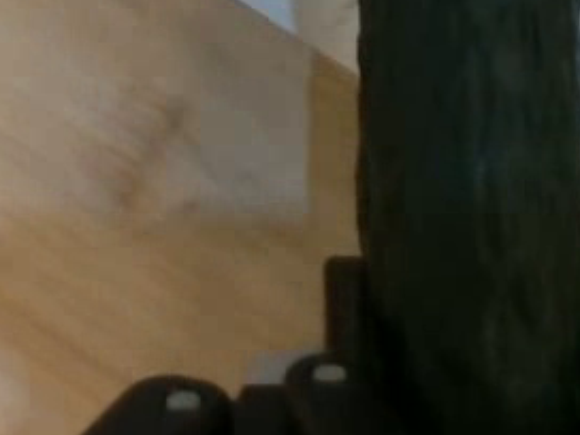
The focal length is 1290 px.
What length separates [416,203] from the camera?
0.150m

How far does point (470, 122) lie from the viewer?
14.6 centimetres

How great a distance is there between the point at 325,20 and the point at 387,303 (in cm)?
11.8

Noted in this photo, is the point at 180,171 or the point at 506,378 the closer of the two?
the point at 506,378

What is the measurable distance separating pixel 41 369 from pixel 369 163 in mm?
100

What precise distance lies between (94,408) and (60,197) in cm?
3.8

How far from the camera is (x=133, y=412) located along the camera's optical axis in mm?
135

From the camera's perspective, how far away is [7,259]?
235mm

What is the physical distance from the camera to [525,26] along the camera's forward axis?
146 mm

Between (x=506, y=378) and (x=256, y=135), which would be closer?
(x=506, y=378)

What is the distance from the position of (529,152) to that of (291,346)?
0.318 ft

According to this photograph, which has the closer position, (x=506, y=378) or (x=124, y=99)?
(x=506, y=378)

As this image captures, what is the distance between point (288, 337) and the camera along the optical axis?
23.5cm

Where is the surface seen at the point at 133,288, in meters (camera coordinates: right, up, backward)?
(-0.028, -0.013, -0.235)

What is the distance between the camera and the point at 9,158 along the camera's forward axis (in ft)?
0.775

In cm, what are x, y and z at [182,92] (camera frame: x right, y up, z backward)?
(-2.0, 2.3, -23.8)

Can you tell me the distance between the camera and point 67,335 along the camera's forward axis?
9.21 inches

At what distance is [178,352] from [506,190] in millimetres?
102

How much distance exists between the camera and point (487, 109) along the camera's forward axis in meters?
0.146

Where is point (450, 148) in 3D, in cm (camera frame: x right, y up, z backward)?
(1.8, 0.8, -14.7)
